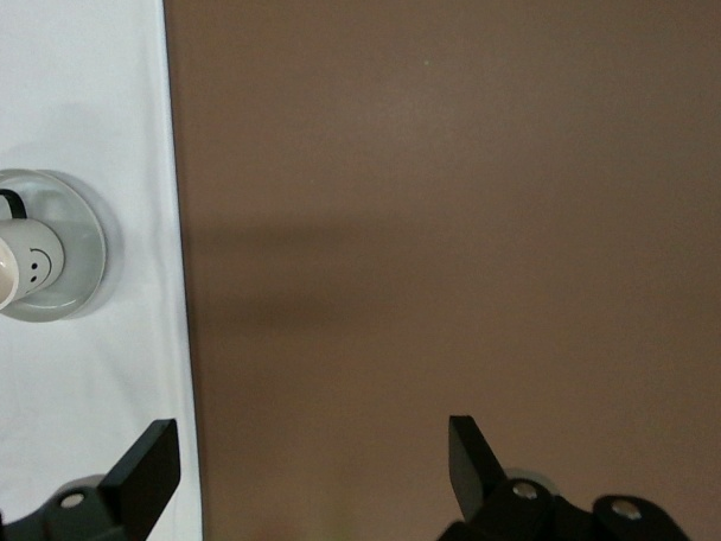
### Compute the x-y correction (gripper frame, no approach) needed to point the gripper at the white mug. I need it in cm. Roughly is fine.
Left 32 centimeters, then up 3 centimeters

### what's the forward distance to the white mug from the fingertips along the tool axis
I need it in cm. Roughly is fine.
Approx. 31 centimeters

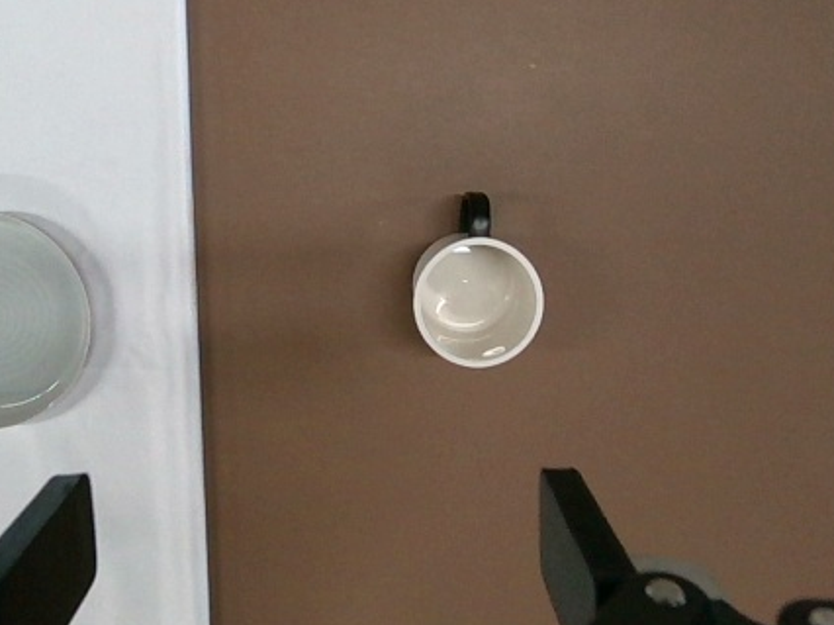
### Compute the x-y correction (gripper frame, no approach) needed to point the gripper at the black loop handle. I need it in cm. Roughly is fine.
Right 10 centimeters, then up 0 centimeters

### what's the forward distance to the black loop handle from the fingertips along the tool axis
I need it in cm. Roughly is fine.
Approx. 43 centimeters

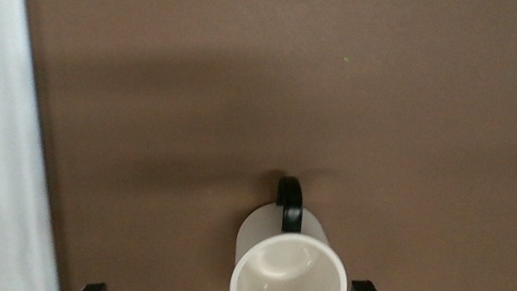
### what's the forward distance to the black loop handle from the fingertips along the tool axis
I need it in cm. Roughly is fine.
Approx. 20 centimeters

